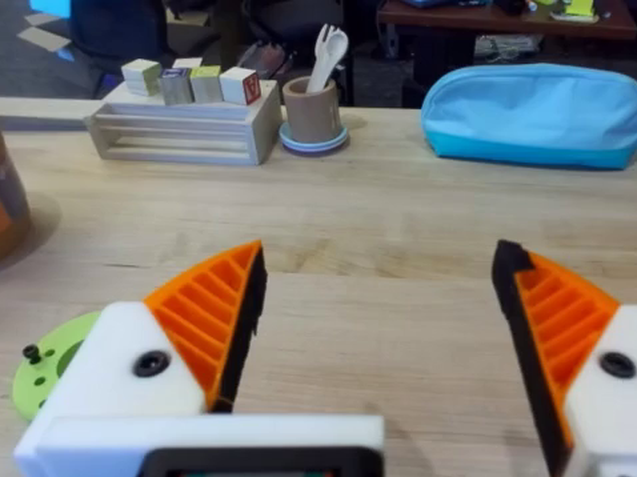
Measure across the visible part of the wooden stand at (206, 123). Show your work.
Physical span ≈ 20.4 cm
Edge pixels: (87, 126), (280, 122)
Span in pixels = √((280 − 87)² + (126 − 122)²) = 193 px
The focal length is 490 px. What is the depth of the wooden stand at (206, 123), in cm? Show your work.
Depth = focal length × physical span ÷ span in pixels = 490 × 20.4 ÷ 193 = 51.8 cm
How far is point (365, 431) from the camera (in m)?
0.09
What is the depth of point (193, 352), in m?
0.12
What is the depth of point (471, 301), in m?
0.38
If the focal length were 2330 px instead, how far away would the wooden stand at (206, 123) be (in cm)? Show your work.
Depth = focal length × physical span ÷ span in pixels = 2330 × 20.4 ÷ 193 = 246.3 cm
